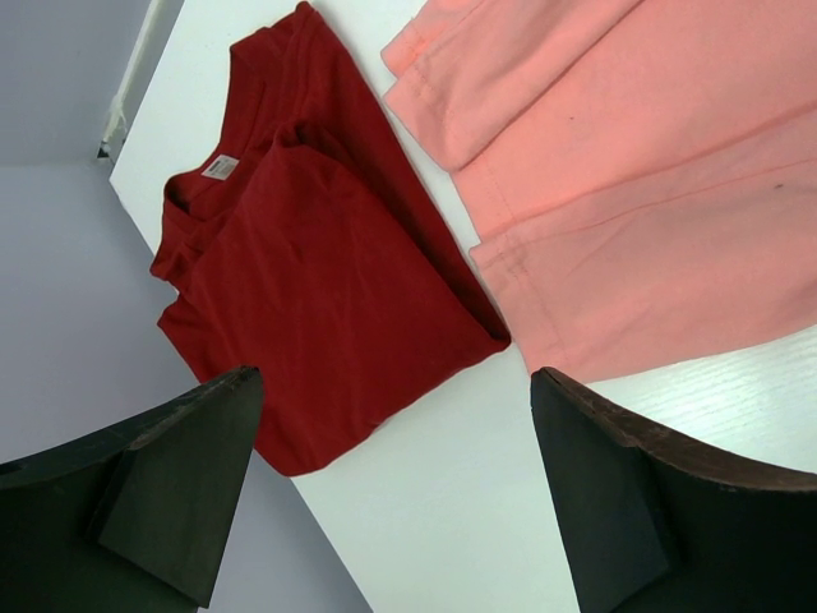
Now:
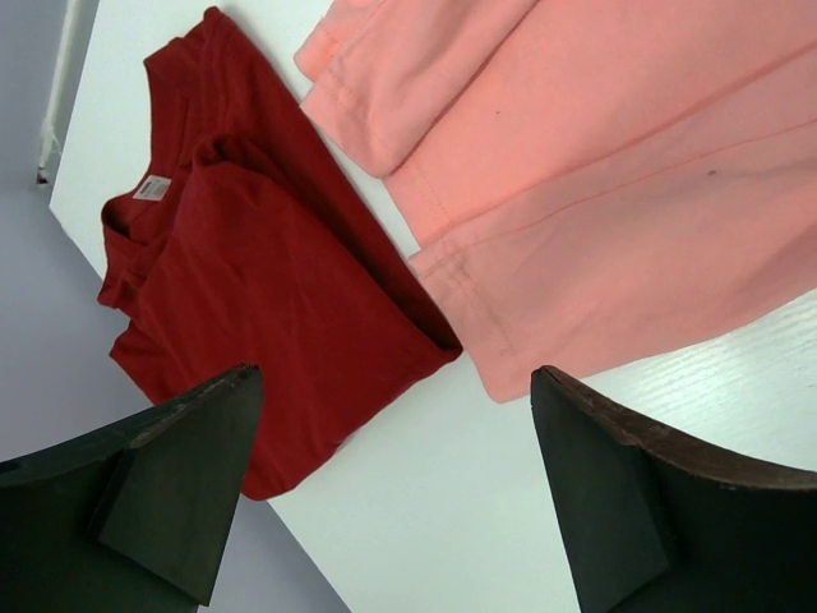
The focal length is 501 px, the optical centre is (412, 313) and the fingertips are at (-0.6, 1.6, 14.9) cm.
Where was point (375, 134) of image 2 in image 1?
[451, 130]
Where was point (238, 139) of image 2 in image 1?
[315, 126]
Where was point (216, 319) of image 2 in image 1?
[267, 297]
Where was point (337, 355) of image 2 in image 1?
[389, 337]
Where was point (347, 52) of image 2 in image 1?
[435, 52]
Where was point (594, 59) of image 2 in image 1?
[671, 75]
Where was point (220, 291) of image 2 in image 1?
[276, 270]
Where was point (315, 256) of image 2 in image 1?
[379, 241]
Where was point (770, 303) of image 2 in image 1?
out of view
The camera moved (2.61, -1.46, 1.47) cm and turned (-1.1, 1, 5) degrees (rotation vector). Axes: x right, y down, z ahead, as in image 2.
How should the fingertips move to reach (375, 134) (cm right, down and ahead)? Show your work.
In image 1: (451, 130)
Lens distortion: small
Without the rotation = (451, 130) rotated by (1.1, -1, -5) degrees = (426, 117)
Shift in x = 426 − 375 = 51 px
Pixels from centre = 426 − 412 = 14 px
Depth = (focal length × move right − pixels from centre × move ahead) ÷ shift = (501 × 2.61 − 14 × 1.47) ÷ 51 = (1307.61 − 20.58) ÷ 51 = 1287.03 ÷ 51 = 25.2 cm
Right of the camera = (x − centre x) × depth ÷ focal length = (375 − 412) × 25.2 ÷ 501 = -1.9 cm
Down from the camera = (y − centre y) × depth ÷ focal length = (134 − 313) × 25.2 ÷ 501 = -9.0 cm
From the fingertips = (right, down, depth) − fingertips = (-1.9, -9.0, 25.2) − (-0.6, 1.6, 14.9) = (-1.3, -10.6, 10.3) cm
Between the fingers? no
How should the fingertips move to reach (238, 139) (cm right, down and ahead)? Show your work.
In image 1: (315, 126)
Lens distortion: small
Without the rotation = (315, 126) rotated by (1.1, -1, -5) degrees = (289, 124)
Shift in x = 289 − 238 = 51 px
Pixels from centre = 289 − 412 = -123 px
Depth = (focal length × move right − pixels from centre × move ahead) ÷ shift = (501 × 2.61 − (-123) × 1.47) ÷ 51 = (1307.61 − (-180.81)) ÷ 51 = 1488.42 ÷ 51 = 29.2 cm
Right of the camera = (x − centre x) × depth ÷ focal length = (238 − 412) × 29.2 ÷ 501 = -10.1 cm
Down from the camera = (y − centre y) × depth ÷ focal length = (139 − 313) × 29.2 ÷ 501 = -10.1 cm
From the fingertips = (right, down, depth) − fingertips = (-10.1, -10.1, 29.2) − (-0.6, 1.6, 14.9) = (-9.5, -11.7, 14.3) cm
Between the fingers? no
